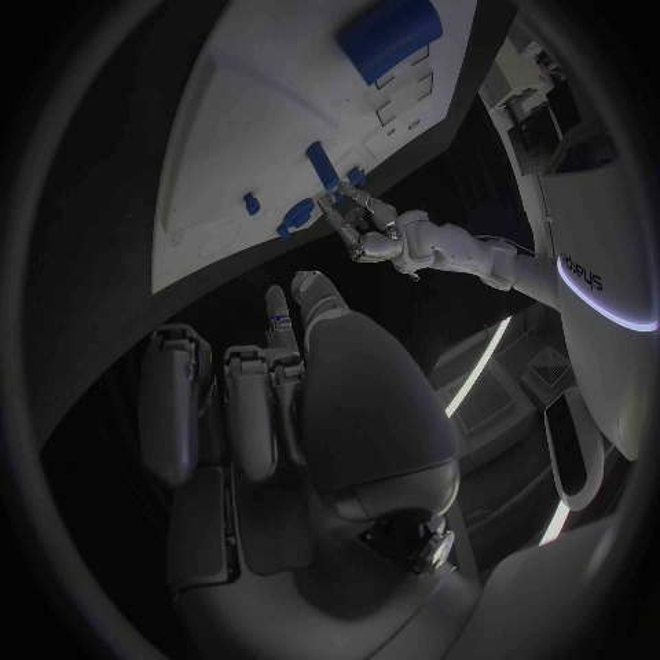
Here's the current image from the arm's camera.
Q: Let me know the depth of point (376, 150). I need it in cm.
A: 23.8 cm.
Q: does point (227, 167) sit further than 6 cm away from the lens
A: Yes.
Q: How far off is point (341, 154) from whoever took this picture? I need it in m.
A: 0.205 m.
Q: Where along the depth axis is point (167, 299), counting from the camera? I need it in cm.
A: 21.2 cm.
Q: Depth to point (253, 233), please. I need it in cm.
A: 25.6 cm.
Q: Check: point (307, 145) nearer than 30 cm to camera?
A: Yes.
